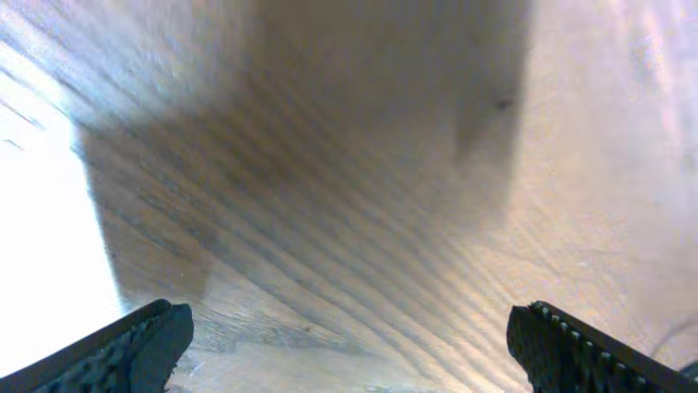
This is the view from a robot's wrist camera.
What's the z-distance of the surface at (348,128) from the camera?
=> 125 mm
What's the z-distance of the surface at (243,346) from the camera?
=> 136 mm
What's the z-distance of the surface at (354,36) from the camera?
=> 116 mm
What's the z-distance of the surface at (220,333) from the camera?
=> 131 mm
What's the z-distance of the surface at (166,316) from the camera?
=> 92 mm
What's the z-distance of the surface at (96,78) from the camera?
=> 95 mm
